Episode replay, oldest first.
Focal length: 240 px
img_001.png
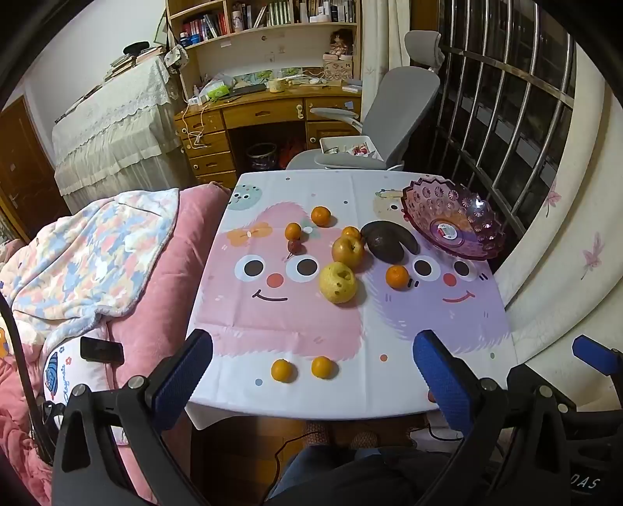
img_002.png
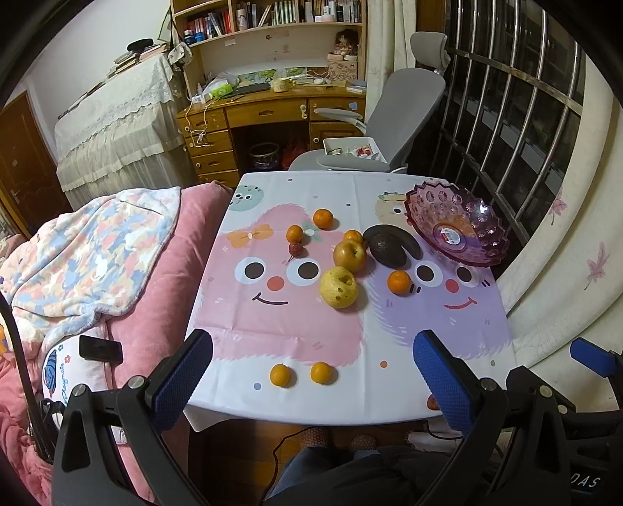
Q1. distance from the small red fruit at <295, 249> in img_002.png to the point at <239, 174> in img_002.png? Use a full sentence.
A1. The distance separating the small red fruit at <295, 249> in img_002.png and the point at <239, 174> in img_002.png is roughly 50.2 in.

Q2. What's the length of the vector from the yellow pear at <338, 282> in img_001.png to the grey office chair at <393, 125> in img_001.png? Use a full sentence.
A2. Measured point to point, the yellow pear at <338, 282> in img_001.png and the grey office chair at <393, 125> in img_001.png are 27.5 in apart.

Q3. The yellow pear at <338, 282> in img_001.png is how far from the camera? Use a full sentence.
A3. The depth at the yellow pear at <338, 282> in img_001.png is 15.5 in.

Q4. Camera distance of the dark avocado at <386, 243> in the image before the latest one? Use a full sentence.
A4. The camera is separated from the dark avocado at <386, 243> in the image before the latest one by 18.0 in.

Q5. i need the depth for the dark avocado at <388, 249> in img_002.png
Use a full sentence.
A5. The image puts the dark avocado at <388, 249> in img_002.png at a depth of 17.7 in.

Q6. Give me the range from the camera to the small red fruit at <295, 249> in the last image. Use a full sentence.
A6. The depth of the small red fruit at <295, 249> in the last image is 19.1 in.

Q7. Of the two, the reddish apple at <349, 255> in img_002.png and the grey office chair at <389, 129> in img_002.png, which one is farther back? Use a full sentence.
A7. When the reddish apple at <349, 255> in img_002.png and the grey office chair at <389, 129> in img_002.png are compared by camera distance, the farther is the grey office chair.

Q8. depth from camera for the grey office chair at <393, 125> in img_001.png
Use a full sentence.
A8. The estimated depth of the grey office chair at <393, 125> in img_001.png from the camera is 29.3 in.

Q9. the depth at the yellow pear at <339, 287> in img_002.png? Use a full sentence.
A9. Measured from the camera, the yellow pear at <339, 287> in img_002.png is 15.3 in away.

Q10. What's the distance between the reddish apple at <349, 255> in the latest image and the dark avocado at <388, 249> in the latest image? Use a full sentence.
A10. A straight line from the reddish apple at <349, 255> in the latest image to the dark avocado at <388, 249> in the latest image would be 3.2 in long.

